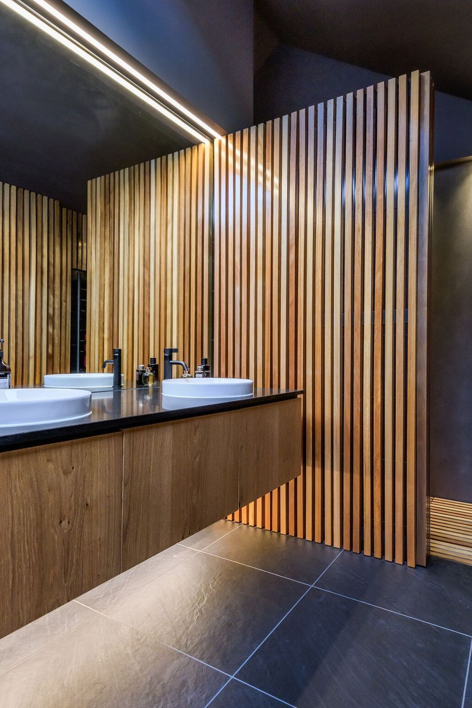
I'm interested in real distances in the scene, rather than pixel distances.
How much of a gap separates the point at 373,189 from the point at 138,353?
67.1 inches

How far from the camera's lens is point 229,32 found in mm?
2921

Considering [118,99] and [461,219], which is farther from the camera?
[461,219]

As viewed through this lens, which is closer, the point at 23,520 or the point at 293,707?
the point at 23,520

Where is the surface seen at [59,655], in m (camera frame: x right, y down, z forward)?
(-0.65, 1.11, 1.68)

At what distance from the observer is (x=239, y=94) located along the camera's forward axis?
119 inches

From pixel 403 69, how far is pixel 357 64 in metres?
0.39

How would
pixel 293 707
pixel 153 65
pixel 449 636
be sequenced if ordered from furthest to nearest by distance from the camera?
pixel 153 65, pixel 449 636, pixel 293 707

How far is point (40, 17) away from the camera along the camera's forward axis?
1.93 meters

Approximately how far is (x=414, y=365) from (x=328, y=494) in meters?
0.94

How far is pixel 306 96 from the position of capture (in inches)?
148

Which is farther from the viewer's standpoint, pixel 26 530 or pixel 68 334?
pixel 68 334

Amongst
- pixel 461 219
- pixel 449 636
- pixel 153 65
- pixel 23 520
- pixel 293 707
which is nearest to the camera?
pixel 23 520

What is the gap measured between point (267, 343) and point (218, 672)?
1.77 m

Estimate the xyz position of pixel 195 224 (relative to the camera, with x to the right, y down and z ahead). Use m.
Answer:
(-0.28, -0.92, 3.05)

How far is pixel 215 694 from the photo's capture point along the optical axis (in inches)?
60.0

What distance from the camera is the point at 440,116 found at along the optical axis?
336 cm

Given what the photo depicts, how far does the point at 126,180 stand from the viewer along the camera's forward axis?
2.51 meters

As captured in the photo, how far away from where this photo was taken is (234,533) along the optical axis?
113 inches

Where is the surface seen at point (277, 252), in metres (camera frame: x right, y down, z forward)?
(0.27, -0.67, 2.83)

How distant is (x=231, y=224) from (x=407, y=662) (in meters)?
2.50

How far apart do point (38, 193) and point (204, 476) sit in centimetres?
140

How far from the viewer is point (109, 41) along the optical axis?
2125 mm
